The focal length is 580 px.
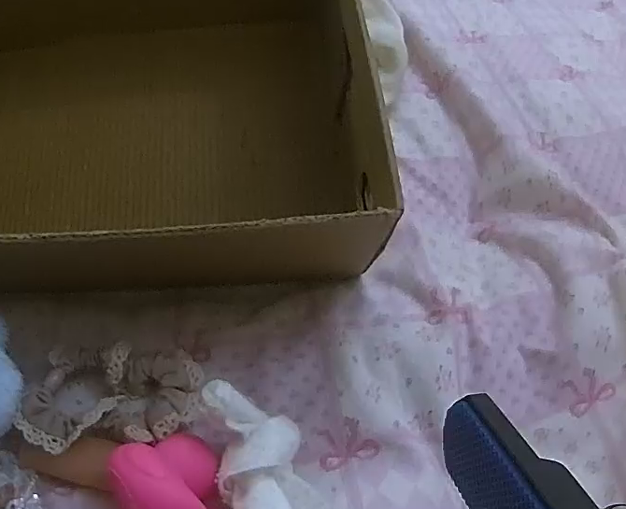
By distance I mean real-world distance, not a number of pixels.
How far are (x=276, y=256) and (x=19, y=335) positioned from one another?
0.140 m

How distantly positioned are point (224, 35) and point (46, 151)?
0.138 metres

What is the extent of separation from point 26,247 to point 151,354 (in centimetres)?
7.9

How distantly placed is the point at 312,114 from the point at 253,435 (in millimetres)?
200

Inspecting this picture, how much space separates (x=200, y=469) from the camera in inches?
8.19

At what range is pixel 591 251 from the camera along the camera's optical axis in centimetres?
29.4

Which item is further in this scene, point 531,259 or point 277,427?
point 531,259

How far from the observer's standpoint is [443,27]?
0.453 metres

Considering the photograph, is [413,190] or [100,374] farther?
[413,190]

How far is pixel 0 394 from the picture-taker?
19.3 cm

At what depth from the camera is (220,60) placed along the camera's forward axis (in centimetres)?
34.8

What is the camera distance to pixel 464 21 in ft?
1.517

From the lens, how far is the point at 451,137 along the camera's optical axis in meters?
0.384

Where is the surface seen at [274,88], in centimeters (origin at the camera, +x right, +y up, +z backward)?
(-2.2, 10.2, -34.3)

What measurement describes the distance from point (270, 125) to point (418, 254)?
0.377 feet

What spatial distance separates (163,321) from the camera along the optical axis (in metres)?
0.277

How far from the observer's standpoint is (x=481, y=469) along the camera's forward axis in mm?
97

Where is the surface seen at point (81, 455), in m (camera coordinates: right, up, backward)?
(-0.095, -0.087, -0.220)

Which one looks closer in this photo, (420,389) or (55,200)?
(420,389)

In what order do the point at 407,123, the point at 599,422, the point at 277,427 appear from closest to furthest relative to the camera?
the point at 277,427 < the point at 599,422 < the point at 407,123

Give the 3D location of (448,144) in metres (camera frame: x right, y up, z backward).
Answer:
(0.094, 0.074, -0.381)

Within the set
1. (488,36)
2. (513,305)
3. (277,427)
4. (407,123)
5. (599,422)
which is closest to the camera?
(277,427)

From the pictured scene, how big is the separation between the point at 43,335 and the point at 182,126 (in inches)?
5.80
